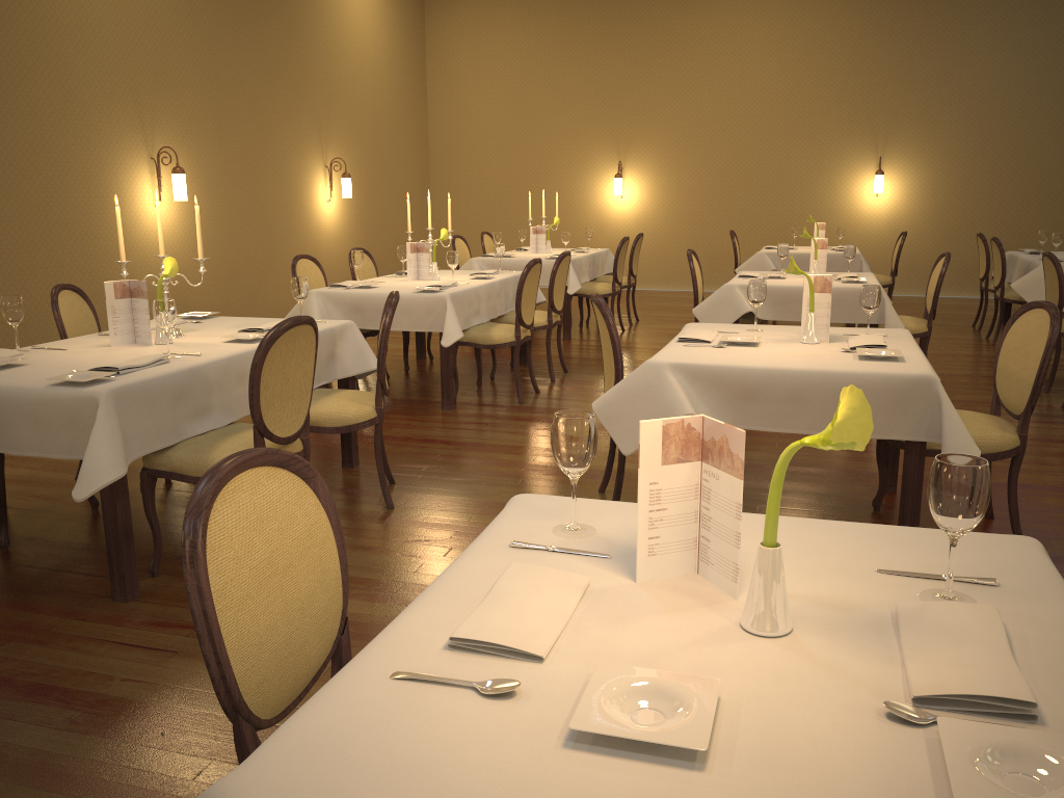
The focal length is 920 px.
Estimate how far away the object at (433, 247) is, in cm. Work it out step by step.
Endpoints: (442, 227), (436, 280)
True span ≈ 38.2 cm
Span in the image = √((442 − 436)² + (280 − 227)²) = 53 px
Depth = focal length × true span ÷ span in the image = 920 × 38.2 ÷ 53 = 663.1 cm
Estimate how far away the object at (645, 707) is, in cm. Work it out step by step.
Endpoints: (583, 694), (715, 715)
True span ≈ 16.2 cm
Span in the image = √((715 − 583)² + (715 − 694)²) = 134 px
Depth = focal length × true span ÷ span in the image = 920 × 16.2 ÷ 134 = 111.2 cm
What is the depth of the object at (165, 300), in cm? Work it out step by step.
Endpoints: (165, 256), (168, 342)
True span ≈ 36.5 cm
Span in the image = √((168 − 165)² + (342 − 256)²) = 86 px
Depth = focal length × true span ÷ span in the image = 920 × 36.5 ÷ 86 = 390.5 cm
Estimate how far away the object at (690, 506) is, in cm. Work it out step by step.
Endpoints: (695, 414), (687, 575)
True span ≈ 25.9 cm
Span in the image = √((695 − 687)² + (575 − 414)²) = 161 px
Depth = focal length × true span ÷ span in the image = 920 × 25.9 ÷ 161 = 148.0 cm
